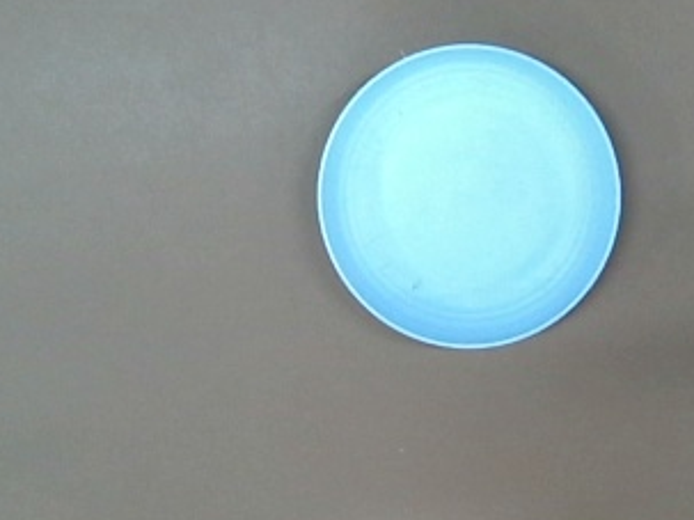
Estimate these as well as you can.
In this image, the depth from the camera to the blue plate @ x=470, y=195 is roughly 23.5 inches.
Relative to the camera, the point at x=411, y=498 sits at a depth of 25.2 inches.
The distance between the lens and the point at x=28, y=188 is 25.6 inches.
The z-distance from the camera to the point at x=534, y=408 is 24.3 inches.
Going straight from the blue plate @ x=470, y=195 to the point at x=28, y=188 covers 12.0 inches.
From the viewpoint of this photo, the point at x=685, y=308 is 23.2 inches away.
